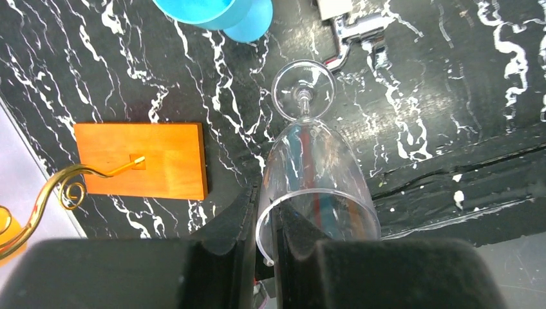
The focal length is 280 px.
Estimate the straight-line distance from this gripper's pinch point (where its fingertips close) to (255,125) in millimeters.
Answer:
268

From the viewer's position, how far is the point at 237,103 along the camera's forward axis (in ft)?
1.330

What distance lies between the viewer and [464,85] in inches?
13.76

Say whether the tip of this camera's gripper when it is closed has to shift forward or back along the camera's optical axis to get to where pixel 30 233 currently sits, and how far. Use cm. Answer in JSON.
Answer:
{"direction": "forward", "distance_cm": 12.1}

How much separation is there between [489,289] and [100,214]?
586mm

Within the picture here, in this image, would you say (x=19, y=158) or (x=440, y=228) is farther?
(x=19, y=158)

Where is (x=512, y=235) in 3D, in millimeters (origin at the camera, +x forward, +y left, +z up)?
(390, -347, -111)

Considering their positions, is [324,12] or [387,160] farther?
[387,160]

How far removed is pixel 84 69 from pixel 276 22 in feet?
1.011

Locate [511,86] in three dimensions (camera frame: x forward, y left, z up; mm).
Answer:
(341, -302, 88)

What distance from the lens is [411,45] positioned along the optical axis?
1.139ft

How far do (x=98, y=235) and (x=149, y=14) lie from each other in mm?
404

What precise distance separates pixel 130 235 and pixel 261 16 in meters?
0.434

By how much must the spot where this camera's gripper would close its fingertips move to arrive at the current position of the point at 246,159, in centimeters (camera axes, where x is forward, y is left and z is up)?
(27.8, 3.1, 1.3)

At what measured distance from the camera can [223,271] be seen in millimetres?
47

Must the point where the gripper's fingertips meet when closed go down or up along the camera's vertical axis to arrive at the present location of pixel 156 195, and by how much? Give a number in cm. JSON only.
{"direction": "down", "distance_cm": 4.4}

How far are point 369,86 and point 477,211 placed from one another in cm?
23.7

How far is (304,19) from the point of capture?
359mm

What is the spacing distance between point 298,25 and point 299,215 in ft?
1.075

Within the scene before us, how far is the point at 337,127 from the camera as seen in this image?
0.390m

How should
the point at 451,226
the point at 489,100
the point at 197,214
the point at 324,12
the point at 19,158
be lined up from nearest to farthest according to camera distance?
the point at 324,12 < the point at 489,100 < the point at 451,226 < the point at 197,214 < the point at 19,158

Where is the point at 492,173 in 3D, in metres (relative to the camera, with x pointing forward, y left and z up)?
(0.375, -0.307, -0.022)

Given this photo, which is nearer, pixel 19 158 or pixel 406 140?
pixel 406 140

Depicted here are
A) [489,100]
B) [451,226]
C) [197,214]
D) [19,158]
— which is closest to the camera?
[489,100]

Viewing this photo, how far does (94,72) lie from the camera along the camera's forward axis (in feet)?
1.406

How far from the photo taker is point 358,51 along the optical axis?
360 mm

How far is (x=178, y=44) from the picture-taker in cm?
39.5
